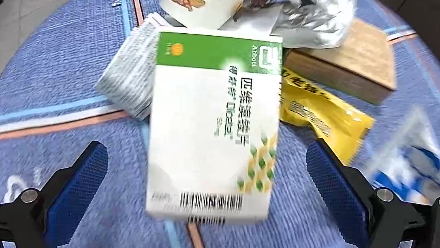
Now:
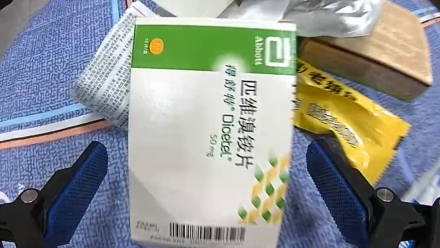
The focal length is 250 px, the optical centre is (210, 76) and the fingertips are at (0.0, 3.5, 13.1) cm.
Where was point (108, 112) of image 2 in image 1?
[128, 102]
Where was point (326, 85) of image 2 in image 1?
[304, 87]
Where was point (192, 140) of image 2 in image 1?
[202, 123]
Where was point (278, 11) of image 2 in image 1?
[268, 27]
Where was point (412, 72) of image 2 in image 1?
[377, 79]
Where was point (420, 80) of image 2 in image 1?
[384, 85]
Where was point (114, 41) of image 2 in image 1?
[137, 44]
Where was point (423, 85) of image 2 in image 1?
[387, 90]
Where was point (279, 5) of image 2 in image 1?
[268, 21]
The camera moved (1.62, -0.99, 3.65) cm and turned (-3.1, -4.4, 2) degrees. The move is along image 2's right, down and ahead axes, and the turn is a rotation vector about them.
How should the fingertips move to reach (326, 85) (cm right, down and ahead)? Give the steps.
Same point in image 1: (304, 87)
Lens distortion: significant, but it mostly cancels in the depth
Corrected for the turn = (304, 87) rotated by (3.1, 4.4, -2) degrees = (327, 70)
Disparity in y = 70 − 85 = -15 px
Pixels from centre = 70 − 76 = -6 px
Depth = (focal length × move down − pixels from centre × move ahead) / disparity = (250 × (-0.99) − (-6) × 3.65) / (-15) = (-247.5 − (-21.9)) / (-15) = -225.6 / (-15) = 15.0 cm
Right of the camera ≈ 7.5 cm
Down from the camera ≈ 0.6 cm
From the fingertips = (right, down, depth) − fingertips = (7.5, 0.6, 15.0) − (0.0, 3.5, 13.1) = (7.5, -2.9, 1.9) cm
Would closing now pinch that exact spot? no
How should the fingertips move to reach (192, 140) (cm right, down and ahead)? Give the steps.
Same point in image 1: (202, 123)
Lens distortion: small
Corrected for the turn = (202, 123) rotated by (3.1, 4.4, -2) degrees = (223, 109)
Disparity in x = 223 − 192 = 31 px
Pixels from centre = 223 − 210 = 13 px
Depth = (focal length × move right − pixels from centre × move ahead) / disparity = (250 × 1.62 − 13 × 3.65) / 31 = (405 − 47.45) / 31 = 357.55 / 31 = 11.5 cm
Right of the camera ≈ -0.8 cm
Down from the camera ≈ 3.1 cm
From the fingertips = (right, down, depth) − fingertips = (-0.8, 3.1, 11.5) − (0.0, 3.5, 13.1) = (-0.8, -0.4, -1.6) cm
Would closing now pinch that exact spot? yes
